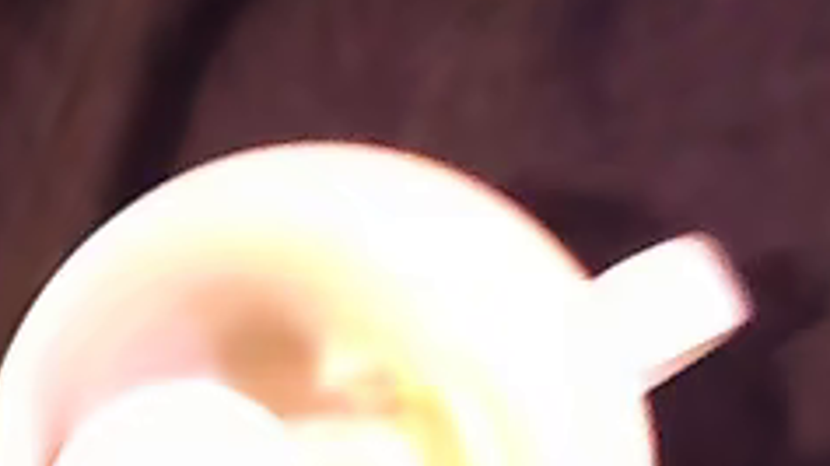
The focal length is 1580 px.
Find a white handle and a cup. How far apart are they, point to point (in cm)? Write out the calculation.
White handle: at (670, 303), depth ≈ 21.8 cm
Cup: at (299, 278), depth ≈ 21.4 cm
Offset across the image ≈ 5.1 cm
Depth offset = 21.8 - 21.4 = 0.4 cm
Straight-line distance = sqrt(offset across the image^2 + depth offset^2) = sqrt(5.1^2 + 0.4^2) = 5.1 cm
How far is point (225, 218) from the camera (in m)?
0.203
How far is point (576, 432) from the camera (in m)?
0.208
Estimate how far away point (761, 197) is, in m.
0.293
